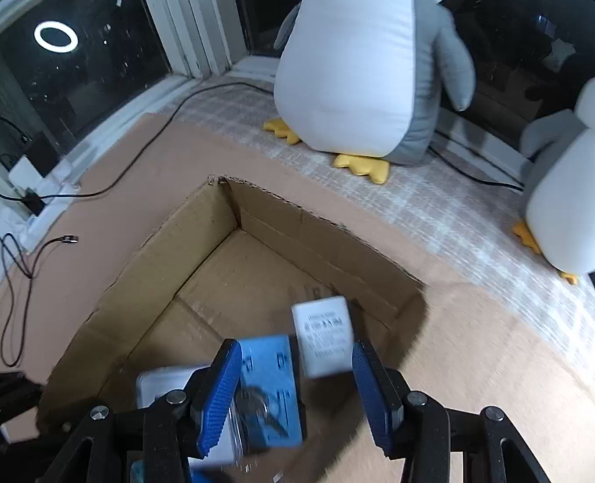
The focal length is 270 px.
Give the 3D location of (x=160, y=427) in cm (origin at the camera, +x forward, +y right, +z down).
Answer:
(5.4, -3.8, 4.9)

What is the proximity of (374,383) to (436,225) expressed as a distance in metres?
0.19

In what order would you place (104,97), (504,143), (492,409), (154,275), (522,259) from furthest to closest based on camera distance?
(104,97)
(504,143)
(522,259)
(154,275)
(492,409)

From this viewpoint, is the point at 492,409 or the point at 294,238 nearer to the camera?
the point at 492,409

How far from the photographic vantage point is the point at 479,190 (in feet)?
0.82

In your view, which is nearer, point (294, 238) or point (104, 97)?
point (294, 238)

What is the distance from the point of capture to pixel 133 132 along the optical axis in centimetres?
37.5

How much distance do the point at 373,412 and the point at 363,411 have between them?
0.157 ft

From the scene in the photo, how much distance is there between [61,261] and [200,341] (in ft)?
0.81

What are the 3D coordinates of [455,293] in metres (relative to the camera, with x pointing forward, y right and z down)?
(0.192, 0.129, 0.039)

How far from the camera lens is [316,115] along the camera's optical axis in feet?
0.79

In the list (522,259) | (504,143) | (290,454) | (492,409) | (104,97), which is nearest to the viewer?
(492,409)

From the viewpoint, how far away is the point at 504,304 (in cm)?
18.1

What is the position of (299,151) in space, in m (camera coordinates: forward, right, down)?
(0.294, 0.003, -0.102)

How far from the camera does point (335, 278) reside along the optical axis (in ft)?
0.62

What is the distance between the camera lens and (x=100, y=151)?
362mm

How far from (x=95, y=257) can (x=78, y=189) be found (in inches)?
6.80

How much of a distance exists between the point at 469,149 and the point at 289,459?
371 mm

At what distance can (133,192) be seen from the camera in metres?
0.29

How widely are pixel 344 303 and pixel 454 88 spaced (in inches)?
8.04

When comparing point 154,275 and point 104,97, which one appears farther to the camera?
point 104,97

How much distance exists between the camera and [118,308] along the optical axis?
6.39 inches

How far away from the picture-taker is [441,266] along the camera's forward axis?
0.21m
